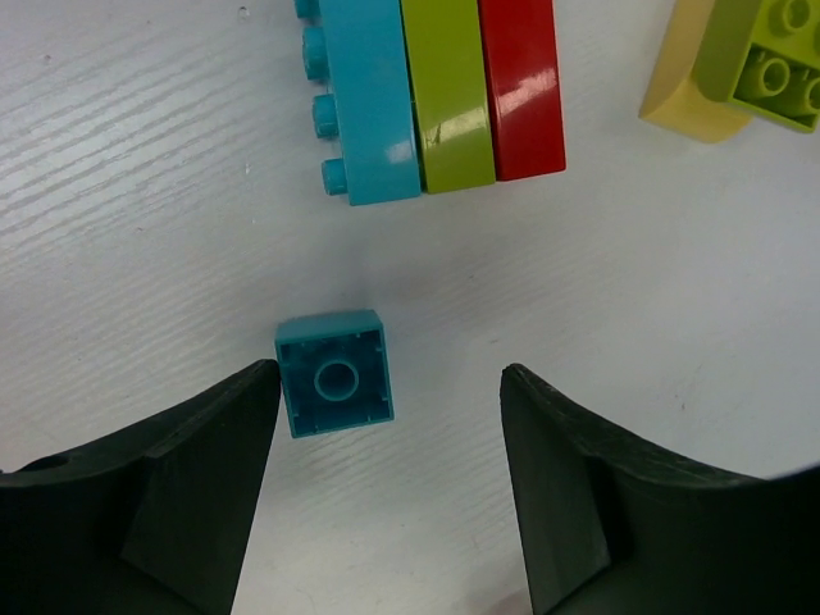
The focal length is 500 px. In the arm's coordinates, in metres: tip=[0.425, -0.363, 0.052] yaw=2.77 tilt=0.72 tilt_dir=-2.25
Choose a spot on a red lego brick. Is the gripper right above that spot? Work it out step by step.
Red lego brick: at (516, 28)
Spot straight below the gripper: (385, 371)
Gap right in the picture ≈ 0.031 m
Gap up in the picture ≈ 0.092 m
Picture right, in the arm's axes = (cos(yaw), sin(yaw)) = (cos(2.77), sin(2.77)) = (-0.932, 0.363)
Picture up, in the arm's axes = (-sin(yaw), cos(yaw)) = (-0.363, -0.932)
Move = gap right × picture right + gap up × picture up = 0.031 × (-0.932, 0.363) + 0.092 × (-0.363, -0.932) = (-0.062, -0.074) m
Target = tip + move = (0.425, -0.363) + (-0.062, -0.074) = (0.363, -0.437) m
Length of the move = √((-0.062)² + (-0.074)²) = 0.097 m
Lined up (within 0.02 m)? 0.097 ≥ 0.02, so no
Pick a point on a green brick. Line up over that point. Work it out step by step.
Green brick: at (759, 57)
Spot straight below the gripper: (385, 371)
Gap right in the picture ≈ 0.098 m
Gap up in the picture ≈ 0.089 m
Picture right, in the arm's axes = (cos(yaw), sin(yaw)) = (cos(2.77), sin(2.77)) = (-0.932, 0.363)
Picture up, in the arm's axes = (-sin(yaw), cos(yaw)) = (-0.363, -0.932)
Move = gap right × picture right + gap up × picture up = 0.098 × (-0.932, 0.363) + 0.089 × (-0.363, -0.932) = (-0.124, -0.047) m
Target = tip + move = (0.425, -0.363) + (-0.124, -0.047) = (0.301, -0.410) m
Length of the move = √((-0.124)² + (-0.047)²) = 0.133 m
Already lined up (within 0.02 m)? 0.133 ≥ 0.02, so no
